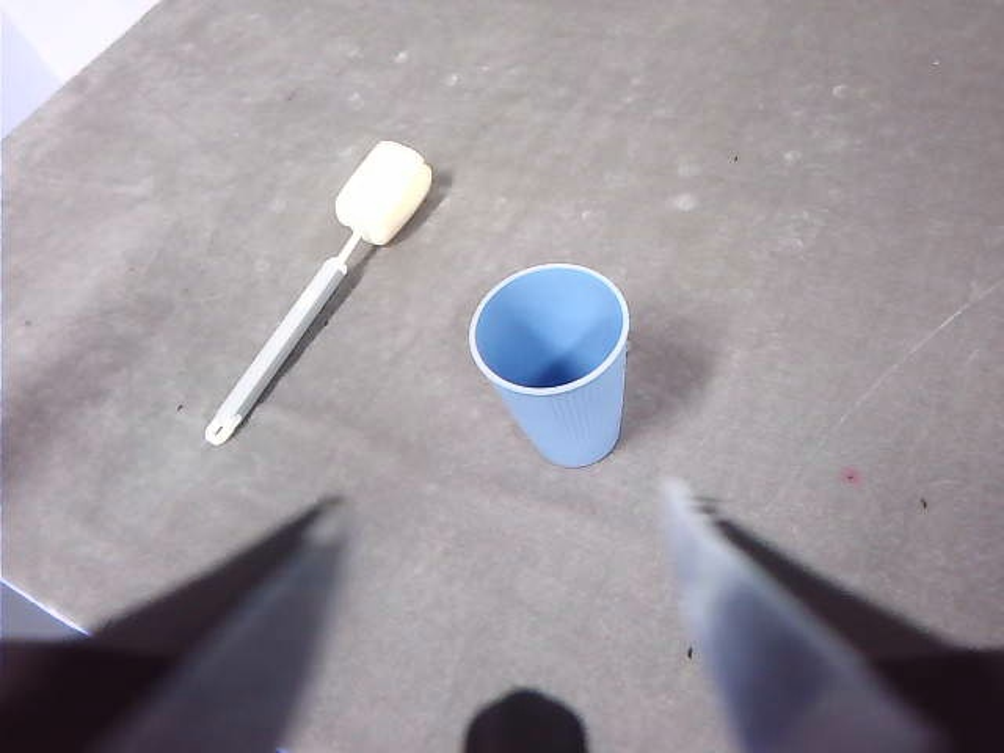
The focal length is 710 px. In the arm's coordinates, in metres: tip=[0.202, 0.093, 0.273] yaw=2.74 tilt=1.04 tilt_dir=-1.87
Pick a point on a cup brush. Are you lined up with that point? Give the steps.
Cup brush: pixel (316, 308)
Where the gripper would land if lowered vertically: below the image
Gap right in the image ≈ -0.190 m
Gap up in the image ≈ 0.303 m
Image right, in the arm's axes = (cos(yaw), sin(yaw)) = (cos(2.74), sin(2.74)) = (-0.920, 0.391)
Image up, in the arm's axes = (-sin(yaw), cos(yaw)) = (-0.391, -0.920)
Move = gap right * image right + gap up * image up = -0.190 * (-0.920, 0.391) + 0.303 * (-0.391, -0.920) = (0.056, -0.353) m
New position = tip + move = (0.202, 0.093) + (0.056, -0.353) = (0.258, -0.260) m
Distance to move = sqrt(0.056^2 + (-0.353)^2) = 0.357 m
Lined up (within 0.02 m)? 0.357 >= 0.02, so no
